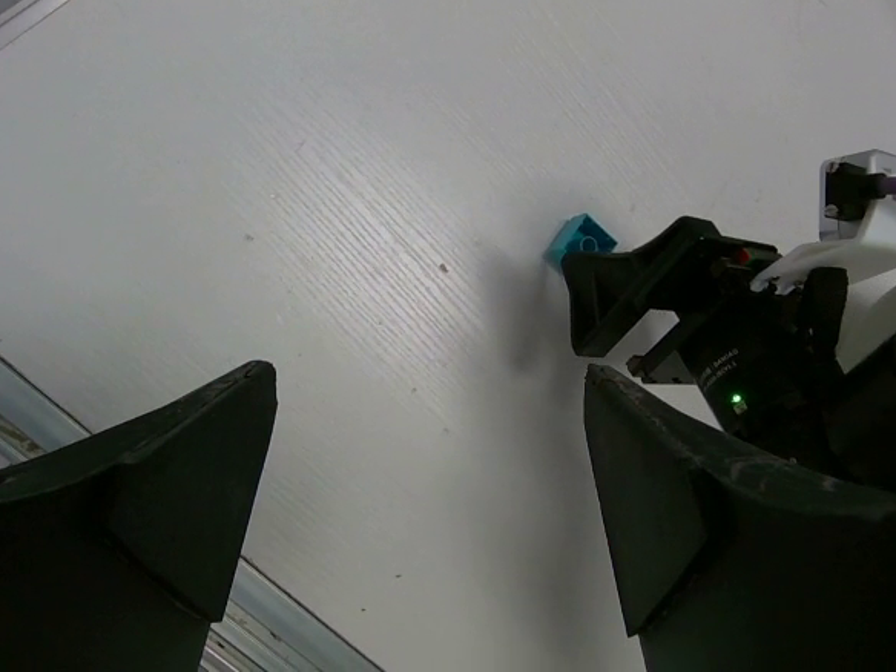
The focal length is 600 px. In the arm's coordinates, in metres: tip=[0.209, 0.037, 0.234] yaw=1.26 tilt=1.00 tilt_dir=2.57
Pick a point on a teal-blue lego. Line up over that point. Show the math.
Teal-blue lego: pixel (580, 235)
Spot straight below the gripper: (300, 358)
Offset right in the picture ≈ 0.179 m
Offset up in the picture ≈ 0.083 m
Picture right, in the arm's axes = (cos(yaw), sin(yaw)) = (cos(1.26), sin(1.26)) = (0.306, 0.952)
Picture up, in the arm's axes = (-sin(yaw), cos(yaw)) = (-0.952, 0.306)
Move = offset right × picture right + offset up × picture up = 0.179 × (0.306, 0.952) + 0.083 × (-0.952, 0.306) = (-0.024, 0.196) m
Target = tip + move = (0.209, 0.037) + (-0.024, 0.196) = (0.185, 0.233) m
Length of the move = √((-0.024)² + 0.196²) = 0.197 m
Lined up before moving (within 0.02 m)? 0.197 ≥ 0.02, so no
